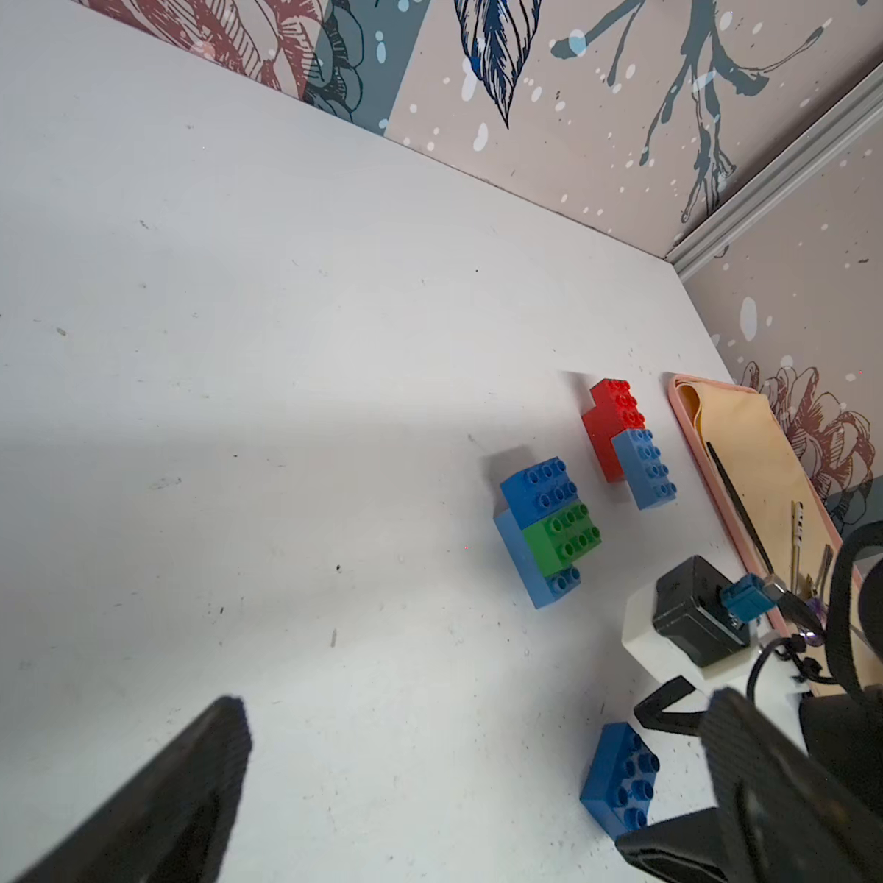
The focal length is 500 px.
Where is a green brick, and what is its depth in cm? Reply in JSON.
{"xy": [559, 538], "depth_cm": 32.0}
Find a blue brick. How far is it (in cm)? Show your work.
Pixel: (618, 789)
Endpoints: (589, 771), (653, 792)
Apparent span = √((653 − 589)² + (792 − 771)²) = 67 px
Real span ≈ 3.8 cm
Depth = focal length × real span ÷ apparent span = 500 × 3.8 ÷ 67 = 28.4 cm
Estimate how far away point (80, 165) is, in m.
0.28
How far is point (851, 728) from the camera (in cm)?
21.8
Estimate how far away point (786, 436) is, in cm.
75.6
